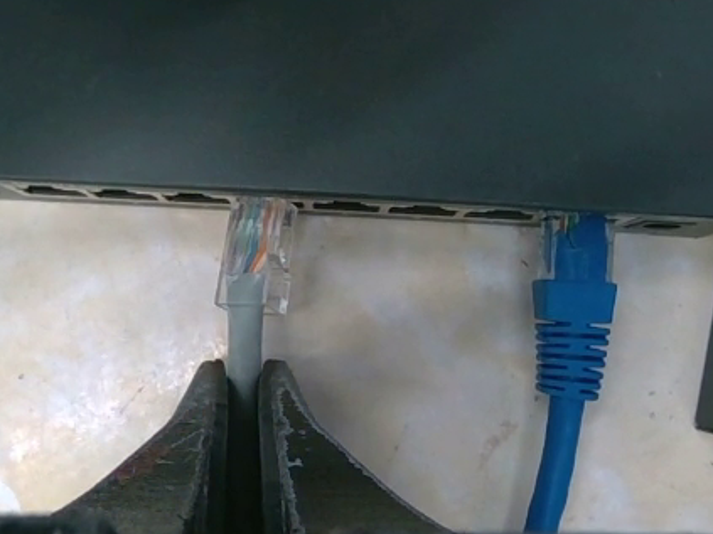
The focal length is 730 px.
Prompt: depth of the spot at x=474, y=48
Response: About 5.2 inches from the camera.

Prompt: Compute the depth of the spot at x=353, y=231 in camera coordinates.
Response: Close to 6.1 inches.

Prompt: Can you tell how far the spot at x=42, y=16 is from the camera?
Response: Around 5.1 inches.

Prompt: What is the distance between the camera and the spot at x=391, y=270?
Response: Maybe 6.0 inches.

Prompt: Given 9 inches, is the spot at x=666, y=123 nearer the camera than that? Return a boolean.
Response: true

